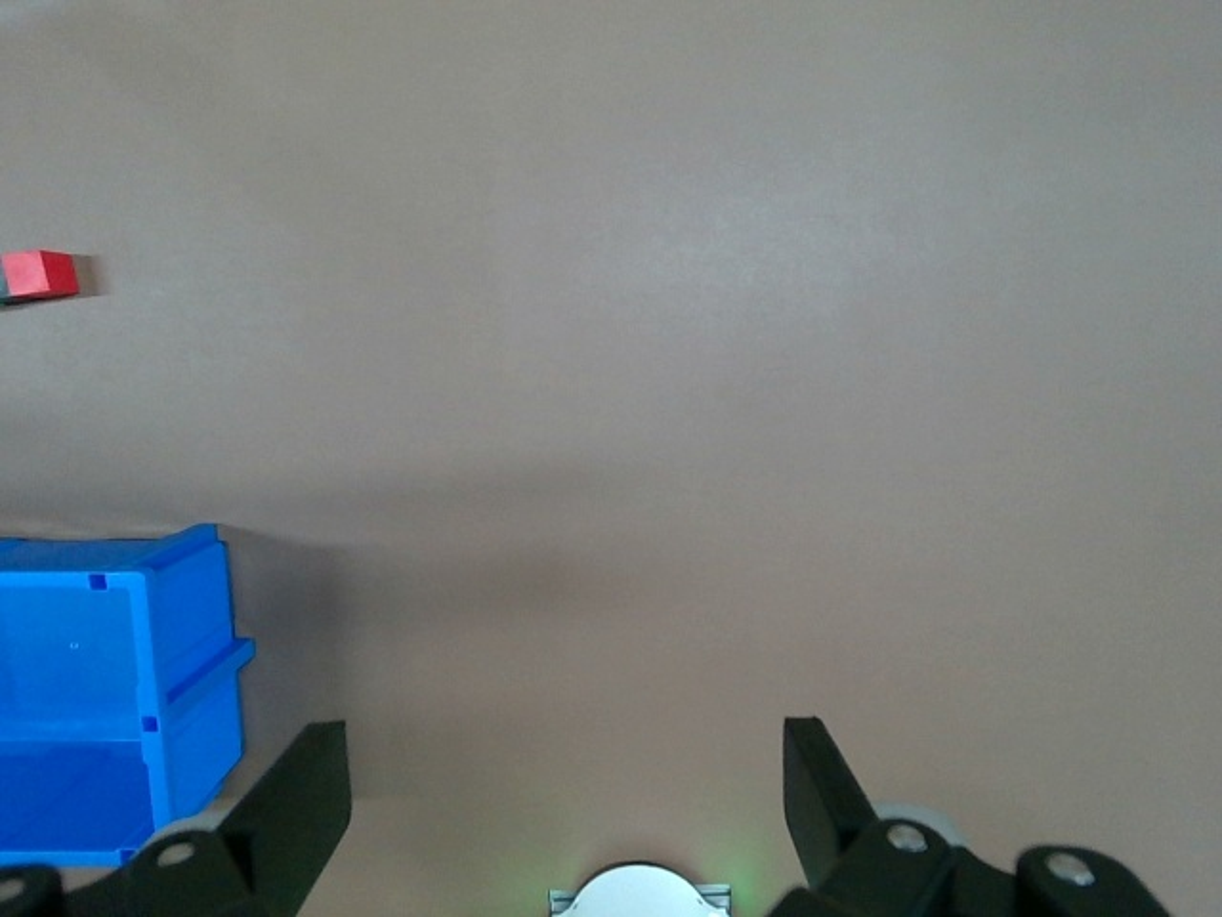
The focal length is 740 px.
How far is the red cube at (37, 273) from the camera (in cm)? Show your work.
Real size ≈ 3.9 cm
Opposite edges: (35, 251), (40, 299)
Size in the image = sqrt((40 - 35)^2 + (299 - 251)^2) = 48 px
Depth = focal length * real size / size in the image = 740 * 3.9 / 48 = 60.1 cm
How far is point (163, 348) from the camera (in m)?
0.678
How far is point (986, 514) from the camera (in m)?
0.679
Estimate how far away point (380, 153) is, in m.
0.644
